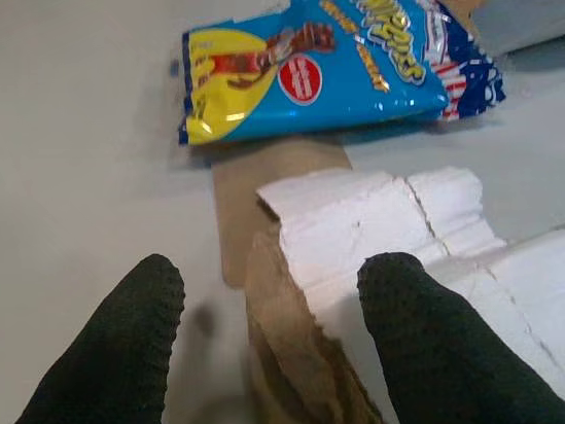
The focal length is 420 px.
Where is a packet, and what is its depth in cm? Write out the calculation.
Position in the image: (321, 64)
Endpoints: (184, 78), (480, 50)
Apparent size = √((480 - 184)² + (78 - 50)²) = 297 px
True size ≈ 13.1 cm
Distance = focal length · true size / apparent size = 420 · 13.1 / 297 = 18.5 cm
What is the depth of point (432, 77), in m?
0.179
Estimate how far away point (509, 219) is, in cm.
16.3
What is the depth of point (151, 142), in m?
0.226
